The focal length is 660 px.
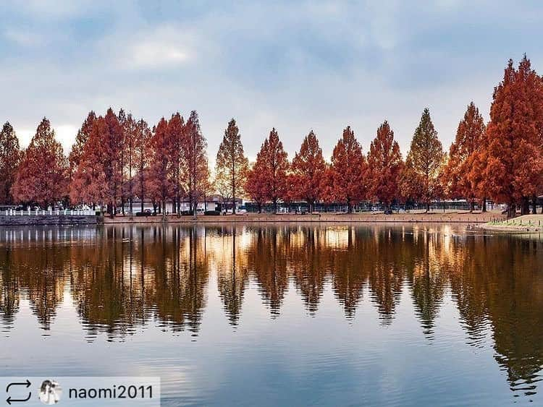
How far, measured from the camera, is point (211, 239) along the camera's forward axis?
53.0 meters

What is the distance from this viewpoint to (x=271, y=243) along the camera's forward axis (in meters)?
47.3

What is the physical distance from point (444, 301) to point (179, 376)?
11.3 metres

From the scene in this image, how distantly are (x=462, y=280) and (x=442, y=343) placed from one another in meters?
10.9

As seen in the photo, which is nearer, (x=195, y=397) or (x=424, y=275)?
(x=195, y=397)

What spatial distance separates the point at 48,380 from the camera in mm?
12883

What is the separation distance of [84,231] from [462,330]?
5648 cm

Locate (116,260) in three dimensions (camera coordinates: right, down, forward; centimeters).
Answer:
(-834, 307, 3531)

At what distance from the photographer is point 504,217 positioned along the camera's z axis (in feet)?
239

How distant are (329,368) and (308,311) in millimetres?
6245

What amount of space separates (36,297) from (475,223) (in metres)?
62.2

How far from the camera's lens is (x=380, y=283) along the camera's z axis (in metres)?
25.8

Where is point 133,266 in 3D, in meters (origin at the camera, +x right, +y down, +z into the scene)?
(-6.76, 3.09, 32.25)

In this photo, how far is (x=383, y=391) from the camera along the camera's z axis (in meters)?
12.4

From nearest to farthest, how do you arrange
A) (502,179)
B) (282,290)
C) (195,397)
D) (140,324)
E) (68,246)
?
(195,397), (140,324), (282,290), (68,246), (502,179)

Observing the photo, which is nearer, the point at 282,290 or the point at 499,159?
the point at 282,290

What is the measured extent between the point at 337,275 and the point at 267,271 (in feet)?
11.5

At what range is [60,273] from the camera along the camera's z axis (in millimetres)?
29281

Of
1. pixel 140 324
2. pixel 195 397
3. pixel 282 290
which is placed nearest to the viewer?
pixel 195 397

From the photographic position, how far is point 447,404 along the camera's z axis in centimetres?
1165

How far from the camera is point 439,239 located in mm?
49500

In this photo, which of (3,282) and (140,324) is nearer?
(140,324)

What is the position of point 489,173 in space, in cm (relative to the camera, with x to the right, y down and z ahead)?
(2185, -297, 6581)
